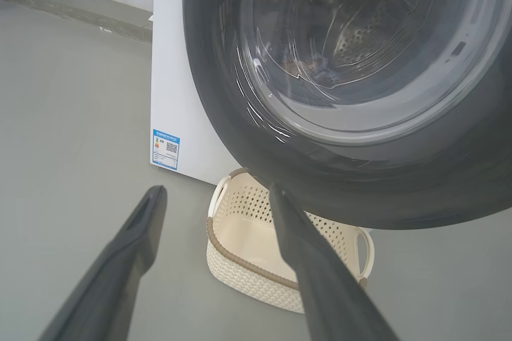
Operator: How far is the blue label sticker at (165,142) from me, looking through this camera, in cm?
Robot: 59.7 cm.
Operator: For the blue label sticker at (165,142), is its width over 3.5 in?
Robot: No.
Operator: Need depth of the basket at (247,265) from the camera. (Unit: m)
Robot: 0.386 m.
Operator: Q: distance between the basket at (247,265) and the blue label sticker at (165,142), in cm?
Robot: 33.0 cm.
